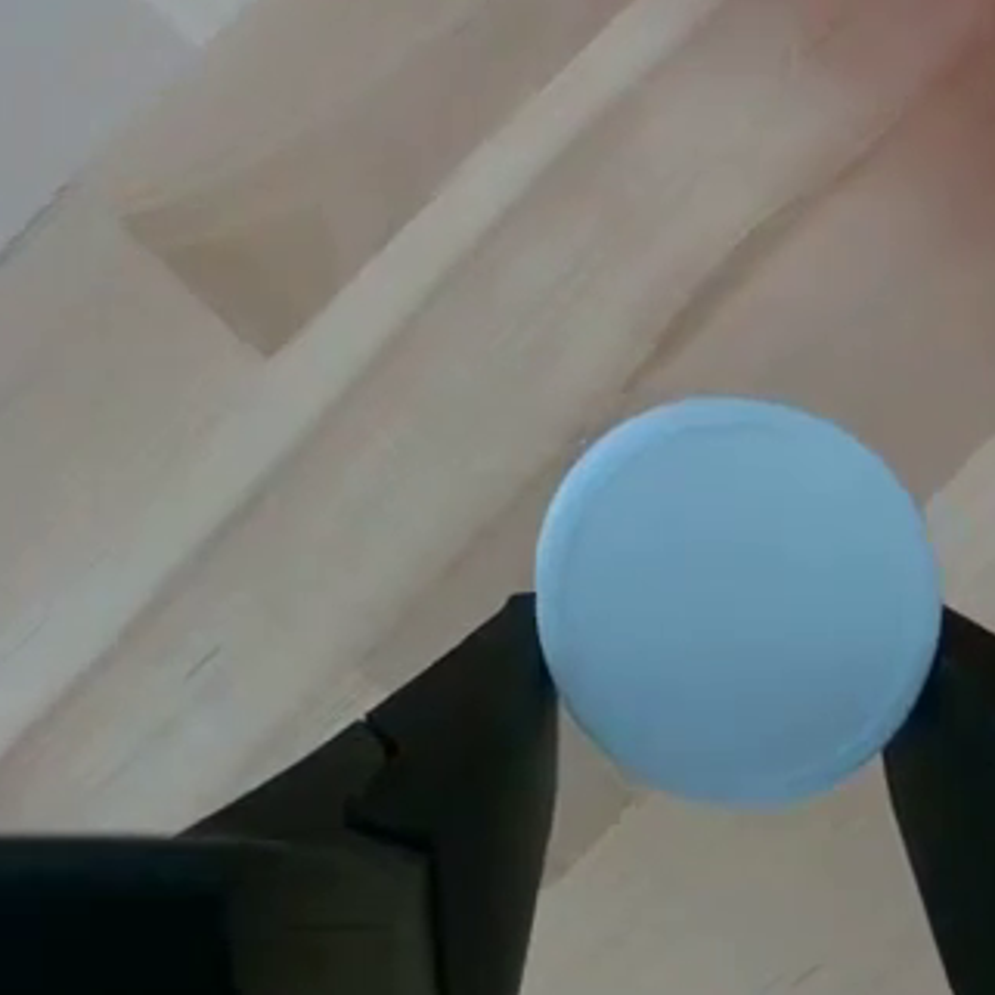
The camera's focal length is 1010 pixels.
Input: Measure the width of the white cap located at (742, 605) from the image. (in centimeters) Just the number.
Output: 3.4
